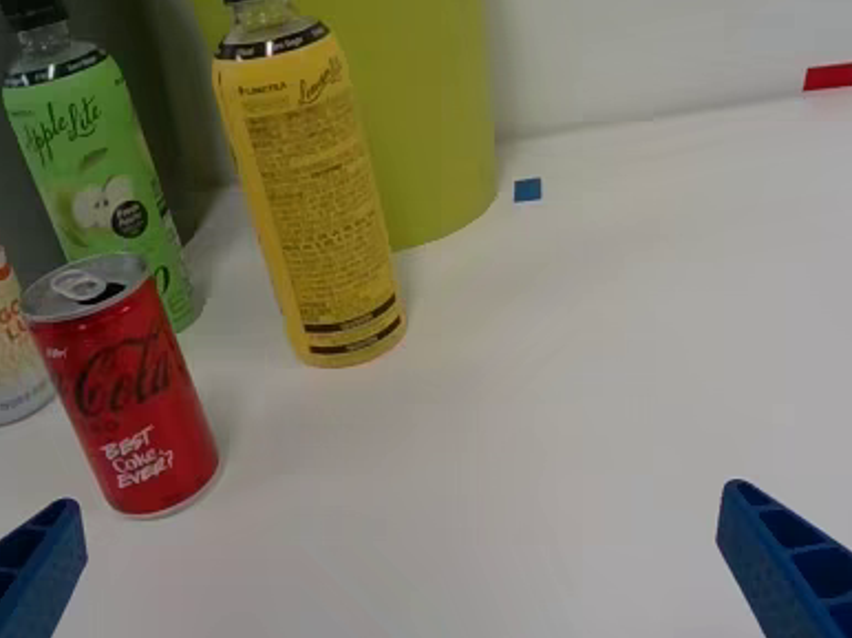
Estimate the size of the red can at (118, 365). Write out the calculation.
True size ~ 11.2 cm
Endpoints: (74, 264), (180, 505)
Apparent size = sqrt((180 - 74)**2 + (505 - 264)**2) = 263 px
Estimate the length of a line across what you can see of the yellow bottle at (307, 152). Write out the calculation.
True size ~ 5.9 cm
Endpoints: (240, 170), (362, 138)
Apparent size = sqrt((362 - 240)**2 + (170 - 138)**2) = 126 px
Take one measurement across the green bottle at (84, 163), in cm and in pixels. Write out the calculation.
True size ~ 6.1 cm
Endpoints: (35, 181), (144, 143)
Apparent size = sqrt((144 - 35)**2 + (181 - 143)**2) = 115 px
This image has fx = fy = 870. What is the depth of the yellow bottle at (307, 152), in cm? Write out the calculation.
Distance = focal length * true size / apparent size = 870 * 5.9 / 126 = 40.7 cm
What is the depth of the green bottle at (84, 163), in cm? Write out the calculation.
Distance = focal length * true size / apparent size = 870 * 6.1 / 115 = 46.1 cm
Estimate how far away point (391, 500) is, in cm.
35.4
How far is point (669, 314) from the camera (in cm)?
43.5
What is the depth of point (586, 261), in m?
0.50
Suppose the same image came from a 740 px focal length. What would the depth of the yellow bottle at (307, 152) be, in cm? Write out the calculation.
Distance = focal length * true size / apparent size = 740 * 5.9 / 126 = 34.7 cm
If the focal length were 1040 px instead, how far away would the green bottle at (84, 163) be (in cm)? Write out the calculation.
Distance = focal length * true size / apparent size = 1040 * 6.1 / 115 = 55.2 cm
